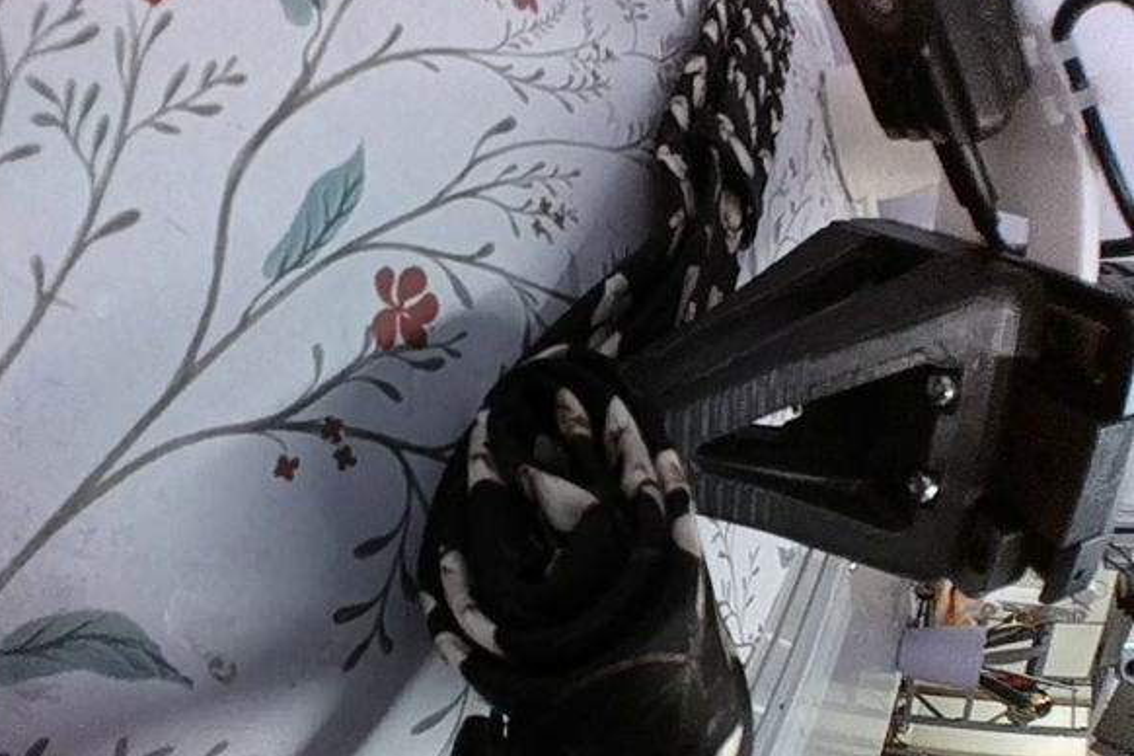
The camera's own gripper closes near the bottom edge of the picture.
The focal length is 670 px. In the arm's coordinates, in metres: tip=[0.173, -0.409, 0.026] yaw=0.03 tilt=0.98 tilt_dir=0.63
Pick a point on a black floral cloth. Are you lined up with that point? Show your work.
Black floral cloth: pixel (569, 597)
Going straight down, the gripper lands at: (507, 740)
Gap right in the image ≈ -0.006 m (as if seen from straight overhead; perspective puts the point's pixel right of the landing spot)
Gap up in the image ≈ 0.027 m
Image right, in the arm's axes = (cos(yaw), sin(yaw)) = (cos(0.03), sin(0.03)) = (1.000, 0.030)
Image up, in the arm's axes = (-sin(yaw), cos(yaw)) = (-0.030, 1.000)
Move = gap right · image right + gap up · image up = -0.006 · (1.000, 0.030) + 0.027 · (-0.030, 1.000) = (-0.007, 0.027) m
Target = tip + move = (0.173, -0.409) + (-0.007, 0.027) = (0.166, -0.382) m
Distance to move = √((-0.007)² + 0.027²) = 0.028 m
Lined up (within 0.02 m)? 0.028 ≥ 0.02, so no
